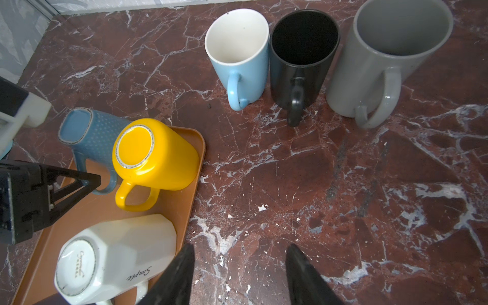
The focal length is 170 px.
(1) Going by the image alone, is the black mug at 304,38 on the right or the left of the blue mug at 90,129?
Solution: Right.
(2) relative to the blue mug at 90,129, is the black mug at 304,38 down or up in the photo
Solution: Up.
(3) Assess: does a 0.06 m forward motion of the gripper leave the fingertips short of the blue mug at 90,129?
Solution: Yep.
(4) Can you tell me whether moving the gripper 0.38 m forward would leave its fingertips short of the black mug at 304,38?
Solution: Nope.
